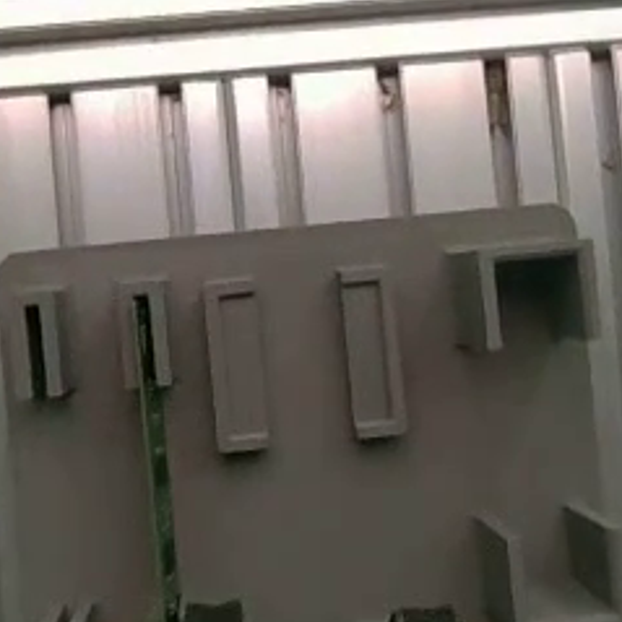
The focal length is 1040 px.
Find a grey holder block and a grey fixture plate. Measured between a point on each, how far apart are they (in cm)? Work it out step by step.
Grey holder block: at (566, 602), depth: about 34.2 cm
Grey fixture plate: at (381, 394), depth: about 35.7 cm
Difference across the image: about 9.1 cm
Depth difference = 35.7 - 34.2 = 1.5 cm
Straight-line distance = sqrt(difference across the image^2 + depth difference^2) = sqrt(9.1^2 + 1.5^2) = 9.2 cm
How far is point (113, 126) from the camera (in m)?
0.37
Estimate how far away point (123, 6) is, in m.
0.37
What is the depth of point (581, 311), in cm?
33.5
